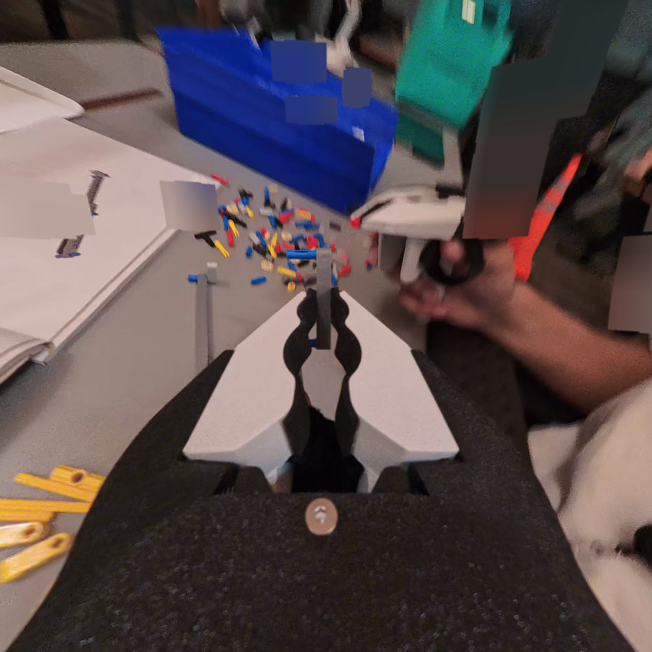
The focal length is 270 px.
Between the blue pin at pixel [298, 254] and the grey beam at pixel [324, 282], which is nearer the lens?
the grey beam
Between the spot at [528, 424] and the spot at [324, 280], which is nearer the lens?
the spot at [324, 280]
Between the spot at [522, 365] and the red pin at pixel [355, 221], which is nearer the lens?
the red pin at pixel [355, 221]
